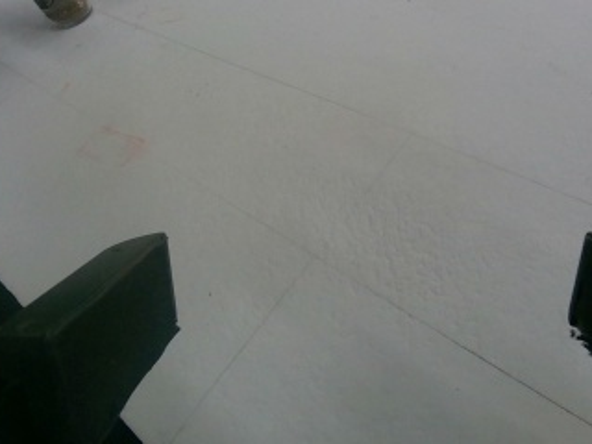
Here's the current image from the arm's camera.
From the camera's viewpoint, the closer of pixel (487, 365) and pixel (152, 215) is pixel (487, 365).
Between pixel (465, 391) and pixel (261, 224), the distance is 12.6 centimetres.
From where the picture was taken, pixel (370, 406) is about 16.0 centimetres away.
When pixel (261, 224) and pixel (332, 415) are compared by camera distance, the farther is pixel (261, 224).
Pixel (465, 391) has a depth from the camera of 15.4 centimetres.
